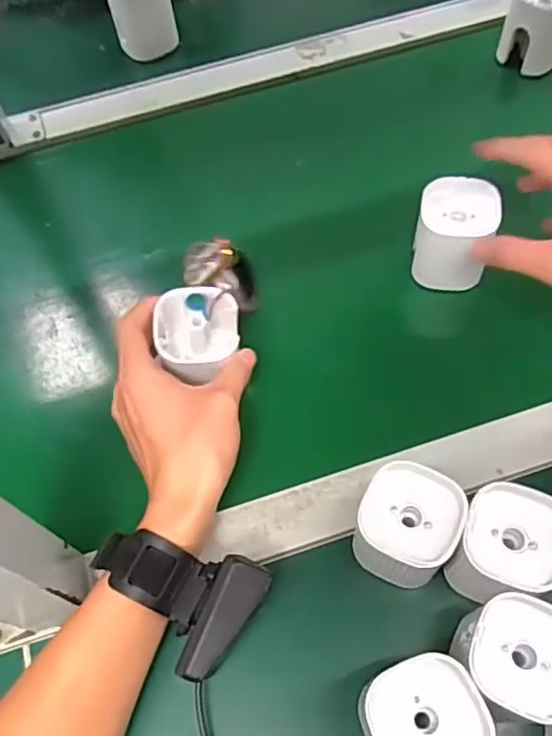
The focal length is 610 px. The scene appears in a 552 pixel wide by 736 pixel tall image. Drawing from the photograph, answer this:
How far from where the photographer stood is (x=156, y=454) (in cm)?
35.1

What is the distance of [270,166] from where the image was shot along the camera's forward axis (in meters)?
0.645

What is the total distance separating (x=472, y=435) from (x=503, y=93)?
400 millimetres

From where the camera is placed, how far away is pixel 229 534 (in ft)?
1.283

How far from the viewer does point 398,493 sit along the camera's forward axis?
34.4 cm

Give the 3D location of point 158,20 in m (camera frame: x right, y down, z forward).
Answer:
(-0.116, -0.342, 0.632)

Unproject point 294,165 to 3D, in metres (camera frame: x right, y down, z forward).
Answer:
(0.019, -0.206, 0.645)

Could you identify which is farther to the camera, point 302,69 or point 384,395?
point 302,69

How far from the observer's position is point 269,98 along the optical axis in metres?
0.630

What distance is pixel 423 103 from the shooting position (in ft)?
2.113

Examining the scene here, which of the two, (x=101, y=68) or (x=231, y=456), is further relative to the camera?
(x=101, y=68)

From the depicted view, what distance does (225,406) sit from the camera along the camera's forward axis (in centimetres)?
36.5

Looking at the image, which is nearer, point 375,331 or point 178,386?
point 178,386

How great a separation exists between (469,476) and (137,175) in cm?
44.4

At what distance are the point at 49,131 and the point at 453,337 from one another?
42.8cm

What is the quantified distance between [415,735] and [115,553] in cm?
17.4

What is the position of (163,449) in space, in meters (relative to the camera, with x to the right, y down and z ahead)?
(-0.064, 0.047, 0.349)

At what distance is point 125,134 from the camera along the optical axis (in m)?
0.628

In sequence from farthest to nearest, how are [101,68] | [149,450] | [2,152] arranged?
[101,68] → [2,152] → [149,450]

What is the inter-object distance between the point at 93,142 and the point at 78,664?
0.499 m

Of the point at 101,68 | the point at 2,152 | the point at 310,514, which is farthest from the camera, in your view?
the point at 101,68

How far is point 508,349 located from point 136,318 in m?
0.317

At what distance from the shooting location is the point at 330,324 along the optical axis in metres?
0.530
